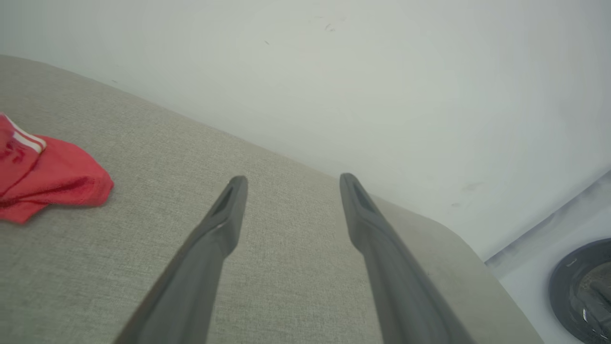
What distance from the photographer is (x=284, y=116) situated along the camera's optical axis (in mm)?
595

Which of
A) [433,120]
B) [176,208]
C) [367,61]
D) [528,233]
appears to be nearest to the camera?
[176,208]

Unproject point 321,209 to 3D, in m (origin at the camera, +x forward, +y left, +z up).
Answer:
(0.374, -0.028, -0.071)

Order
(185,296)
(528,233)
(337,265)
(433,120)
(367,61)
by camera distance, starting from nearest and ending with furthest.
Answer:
(185,296)
(337,265)
(367,61)
(433,120)
(528,233)

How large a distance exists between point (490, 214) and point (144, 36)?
124.6 centimetres

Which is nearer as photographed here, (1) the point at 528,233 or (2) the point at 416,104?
(2) the point at 416,104

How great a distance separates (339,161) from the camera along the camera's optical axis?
0.685 m

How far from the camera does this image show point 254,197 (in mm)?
313

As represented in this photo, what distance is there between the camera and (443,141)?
695 mm

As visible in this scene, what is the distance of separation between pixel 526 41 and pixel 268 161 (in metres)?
0.712

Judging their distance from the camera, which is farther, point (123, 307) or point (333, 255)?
point (333, 255)

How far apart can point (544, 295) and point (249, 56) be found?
1369mm

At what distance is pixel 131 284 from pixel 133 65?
50.6 cm

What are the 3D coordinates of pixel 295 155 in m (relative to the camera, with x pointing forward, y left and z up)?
(0.655, 0.022, 0.027)

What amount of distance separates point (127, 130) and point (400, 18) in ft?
1.847

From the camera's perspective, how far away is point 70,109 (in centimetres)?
27.9

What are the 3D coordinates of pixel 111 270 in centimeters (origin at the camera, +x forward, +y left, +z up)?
(17.3, 14.6, -8.1)

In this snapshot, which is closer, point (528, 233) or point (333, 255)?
point (333, 255)

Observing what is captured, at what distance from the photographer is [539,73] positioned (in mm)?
611

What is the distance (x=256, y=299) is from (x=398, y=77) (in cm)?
57.1

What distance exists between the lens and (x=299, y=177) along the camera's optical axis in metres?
0.425

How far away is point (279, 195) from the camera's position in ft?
1.138

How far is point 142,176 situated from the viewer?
252mm
